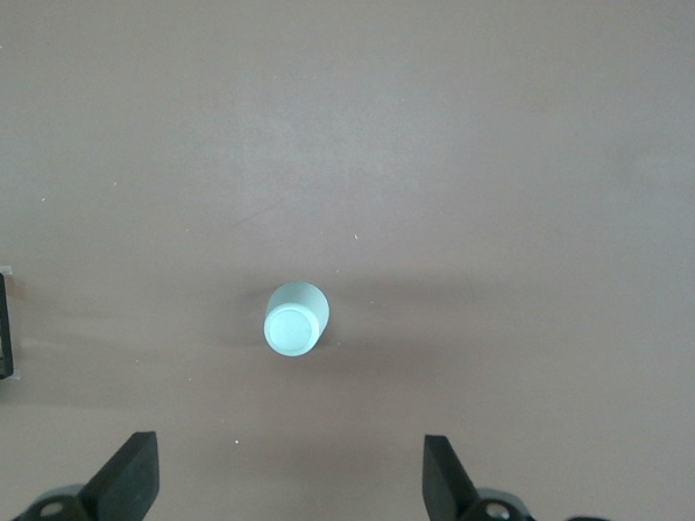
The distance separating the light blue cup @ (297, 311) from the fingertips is 29.4 cm.
